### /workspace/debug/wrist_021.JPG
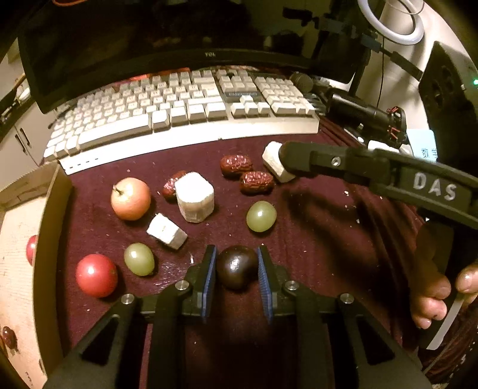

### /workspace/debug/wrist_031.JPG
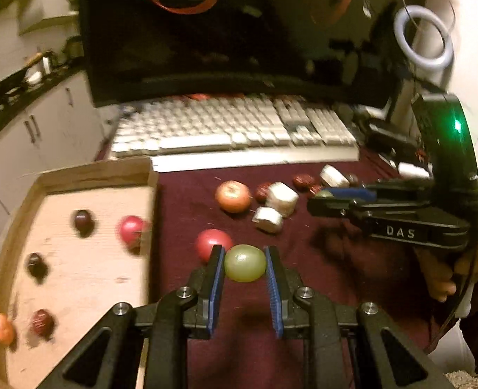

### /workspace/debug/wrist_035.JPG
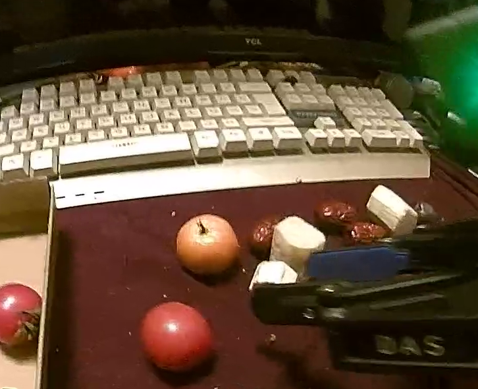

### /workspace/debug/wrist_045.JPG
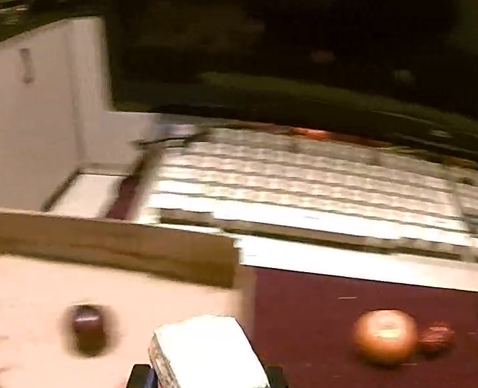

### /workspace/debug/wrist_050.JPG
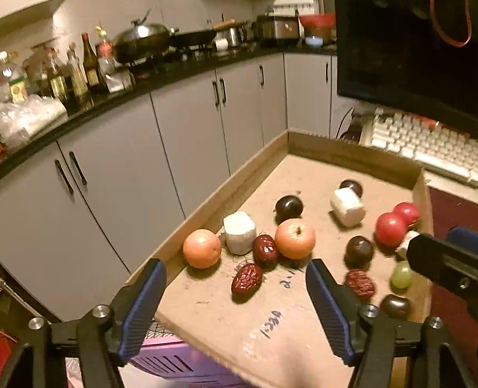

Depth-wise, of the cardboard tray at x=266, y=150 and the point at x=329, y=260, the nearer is the point at x=329, y=260.
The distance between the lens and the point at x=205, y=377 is 28.9 cm.
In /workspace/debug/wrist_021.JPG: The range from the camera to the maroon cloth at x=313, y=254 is 13.3 cm.
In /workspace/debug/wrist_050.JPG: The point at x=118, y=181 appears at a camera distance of 76.8 cm.
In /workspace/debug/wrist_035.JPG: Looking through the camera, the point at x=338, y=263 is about 19.4 cm away.
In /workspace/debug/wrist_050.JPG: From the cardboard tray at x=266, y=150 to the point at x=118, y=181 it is 65.0 cm.
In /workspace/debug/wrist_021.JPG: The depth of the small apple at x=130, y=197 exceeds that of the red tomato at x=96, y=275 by 3.5 cm.
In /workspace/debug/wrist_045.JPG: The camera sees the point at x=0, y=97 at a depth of 108.6 cm.
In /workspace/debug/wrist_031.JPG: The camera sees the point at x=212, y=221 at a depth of 22.3 cm.
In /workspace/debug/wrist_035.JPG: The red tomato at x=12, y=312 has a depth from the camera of 15.5 cm.
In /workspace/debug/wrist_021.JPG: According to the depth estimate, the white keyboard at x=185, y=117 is 19.4 cm from the camera.
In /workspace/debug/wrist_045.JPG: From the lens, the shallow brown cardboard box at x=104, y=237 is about 27.4 cm away.
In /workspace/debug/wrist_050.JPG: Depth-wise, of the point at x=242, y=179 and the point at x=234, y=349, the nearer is the point at x=234, y=349.
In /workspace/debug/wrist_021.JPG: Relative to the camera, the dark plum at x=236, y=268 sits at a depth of 10.6 cm.
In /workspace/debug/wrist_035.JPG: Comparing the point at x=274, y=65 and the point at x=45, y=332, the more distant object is the point at x=274, y=65.
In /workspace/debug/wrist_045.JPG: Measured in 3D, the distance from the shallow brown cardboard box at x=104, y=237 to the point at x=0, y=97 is 106.4 cm.
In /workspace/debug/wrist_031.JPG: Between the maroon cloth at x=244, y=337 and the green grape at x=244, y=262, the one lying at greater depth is the maroon cloth.
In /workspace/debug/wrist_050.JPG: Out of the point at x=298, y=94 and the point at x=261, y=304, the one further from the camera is the point at x=298, y=94.
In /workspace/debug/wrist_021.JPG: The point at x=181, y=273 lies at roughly 11.6 cm from the camera.
